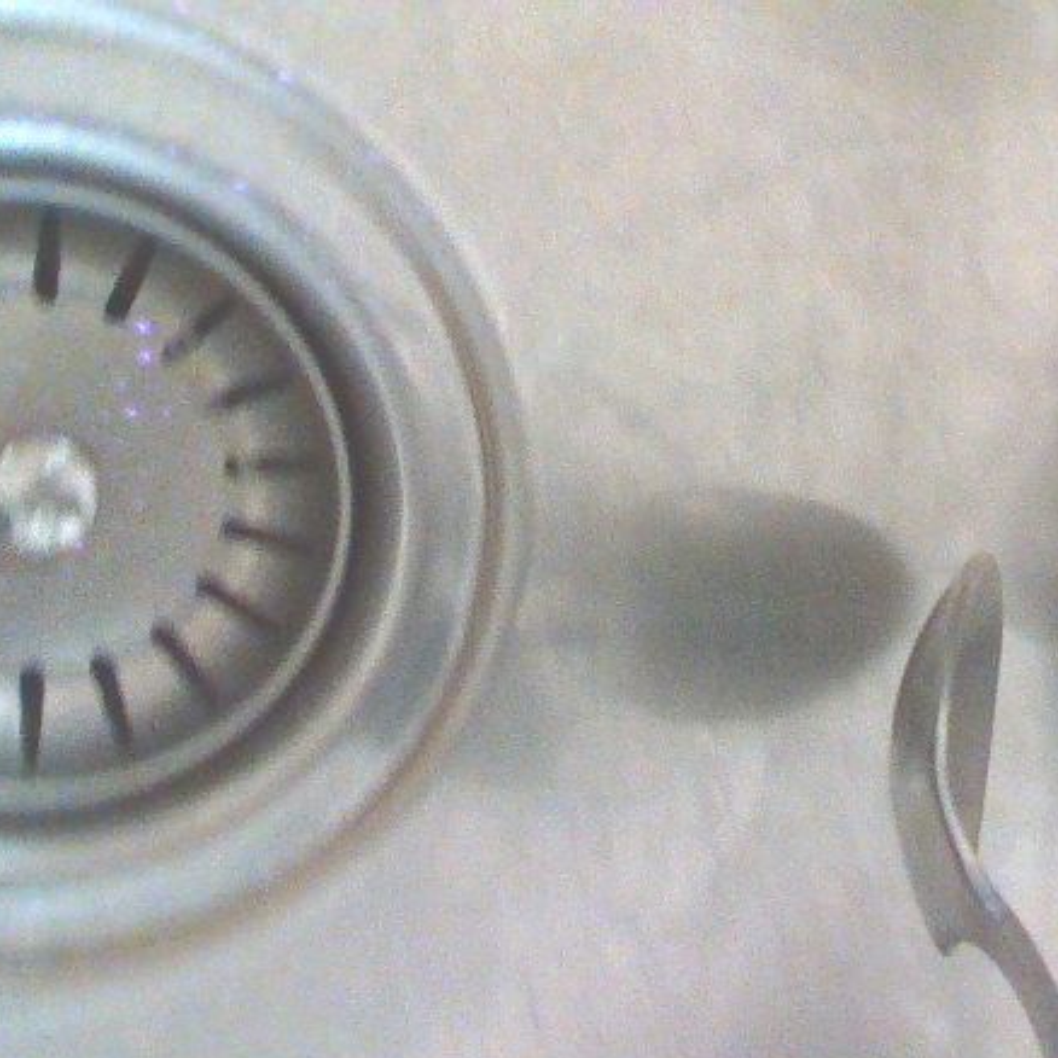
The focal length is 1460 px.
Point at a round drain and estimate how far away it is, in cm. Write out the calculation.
Position in the image: (158, 518)
Edges: (229, 54), (229, 904)
Span in the image = 904 - 54 = 850 px
Real span ≈ 11.2 cm
Depth = focal length × real span / span in the image = 1460 × 11.2 / 850 = 19.2 cm
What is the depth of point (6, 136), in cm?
18.3
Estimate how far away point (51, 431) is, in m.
0.202
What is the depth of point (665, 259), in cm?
21.0
